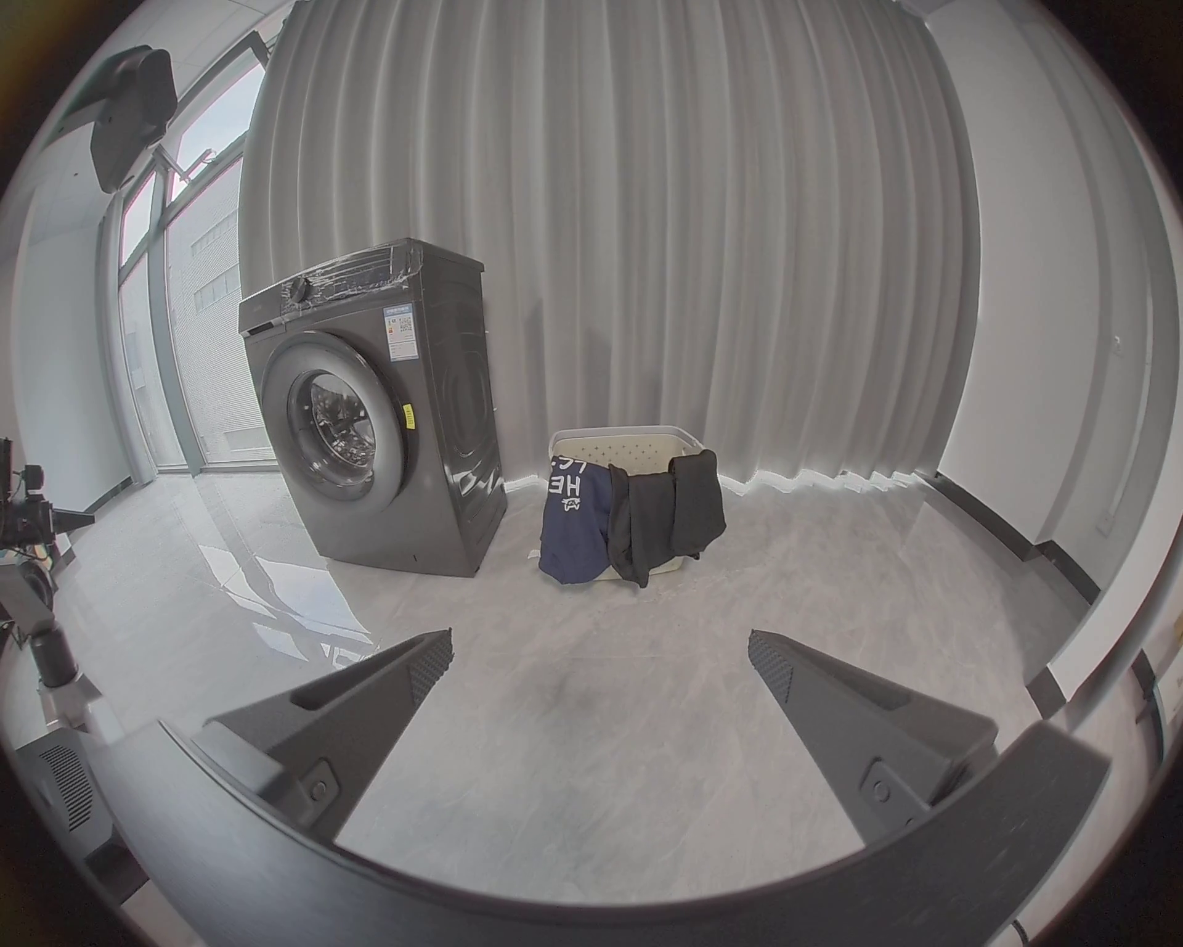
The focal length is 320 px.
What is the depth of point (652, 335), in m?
1.071
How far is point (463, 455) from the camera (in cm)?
78.6
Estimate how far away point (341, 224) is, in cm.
80.8
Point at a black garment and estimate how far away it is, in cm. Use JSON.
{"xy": [665, 513], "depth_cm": 71.8}
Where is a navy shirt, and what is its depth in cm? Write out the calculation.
Location: (575, 518)
Endpoints: (543, 519), (608, 525)
Span in the image = √((608 - 543)² + (525 - 519)²) = 65 px
Actual span ≈ 14.1 cm
Depth = focal length · actual span / span in the image = 320 · 14.1 / 65 = 69.4 cm
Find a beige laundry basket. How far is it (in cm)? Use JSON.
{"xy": [627, 446], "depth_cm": 93.8}
